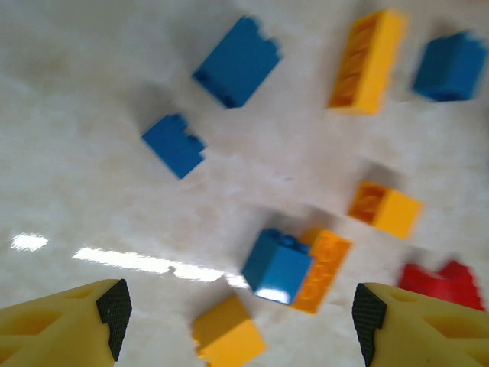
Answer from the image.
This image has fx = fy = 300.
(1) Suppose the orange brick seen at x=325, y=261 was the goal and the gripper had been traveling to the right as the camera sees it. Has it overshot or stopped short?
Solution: stopped short
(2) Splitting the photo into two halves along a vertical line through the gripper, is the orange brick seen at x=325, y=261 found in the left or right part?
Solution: right
